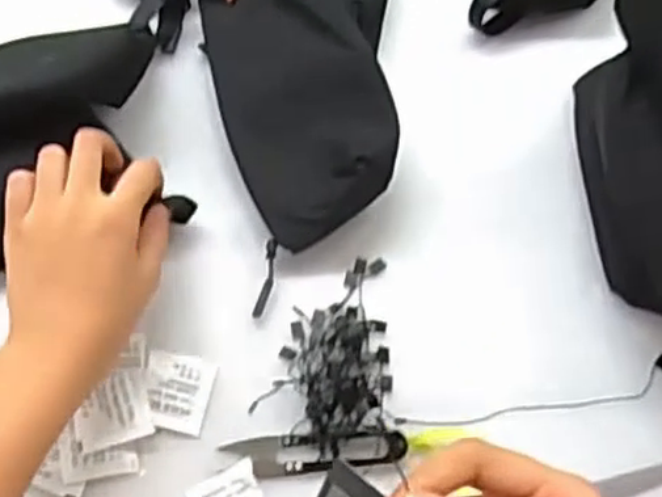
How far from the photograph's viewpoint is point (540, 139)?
0.59 m

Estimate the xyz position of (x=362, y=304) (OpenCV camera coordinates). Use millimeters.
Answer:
(18, 33, 536)

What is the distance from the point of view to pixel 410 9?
2.062ft

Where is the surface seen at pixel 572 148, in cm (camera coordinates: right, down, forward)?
(15.4, -6.5, 58.2)

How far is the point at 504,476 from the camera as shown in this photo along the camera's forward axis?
332 millimetres

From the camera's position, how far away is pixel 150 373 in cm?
50.5

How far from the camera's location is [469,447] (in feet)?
1.09

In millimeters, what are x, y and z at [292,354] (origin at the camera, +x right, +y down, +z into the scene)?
(-23, 62, 520)

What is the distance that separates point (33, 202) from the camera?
0.47m

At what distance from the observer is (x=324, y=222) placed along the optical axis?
53.6 cm

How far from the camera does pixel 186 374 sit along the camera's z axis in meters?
0.51

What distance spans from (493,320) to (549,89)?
0.558 feet

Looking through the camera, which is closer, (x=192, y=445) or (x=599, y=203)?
(x=192, y=445)

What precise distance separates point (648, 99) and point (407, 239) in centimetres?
16.1

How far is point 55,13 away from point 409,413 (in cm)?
37.1

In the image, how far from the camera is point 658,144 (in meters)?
0.50

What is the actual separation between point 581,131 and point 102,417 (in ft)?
1.15

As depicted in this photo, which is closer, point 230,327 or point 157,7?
point 230,327

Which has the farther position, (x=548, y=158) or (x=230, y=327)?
(x=548, y=158)

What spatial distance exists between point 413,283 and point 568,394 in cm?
10.9

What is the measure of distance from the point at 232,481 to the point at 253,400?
0.155 ft
